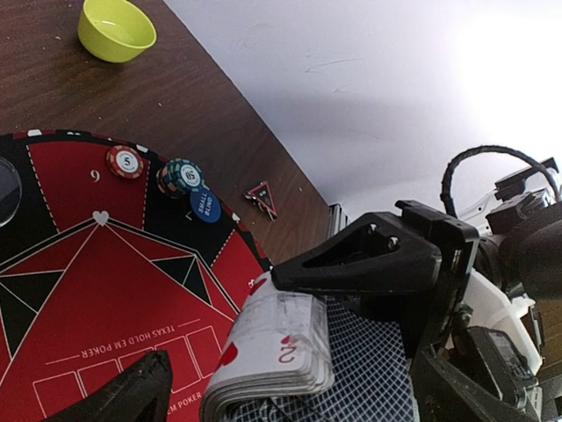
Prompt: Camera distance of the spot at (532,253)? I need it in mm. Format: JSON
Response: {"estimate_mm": 142}

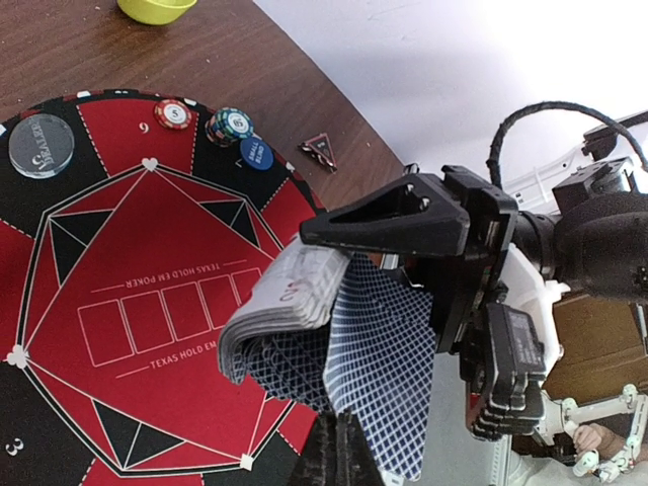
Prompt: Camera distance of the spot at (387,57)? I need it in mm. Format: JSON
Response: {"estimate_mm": 591}

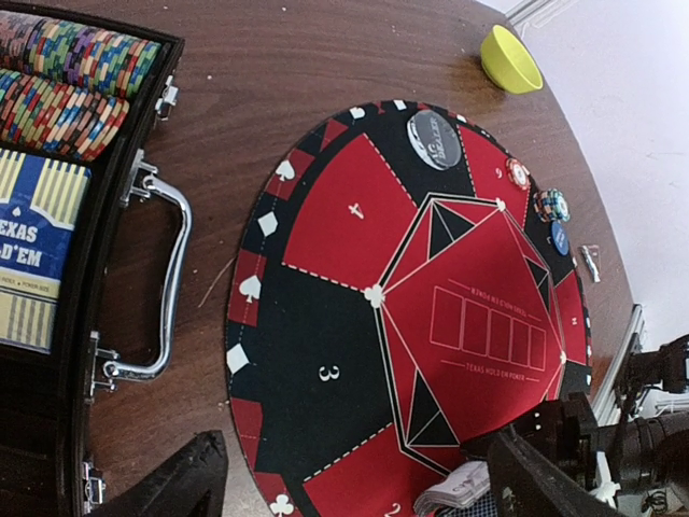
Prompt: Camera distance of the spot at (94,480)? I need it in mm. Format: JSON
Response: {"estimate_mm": 112}

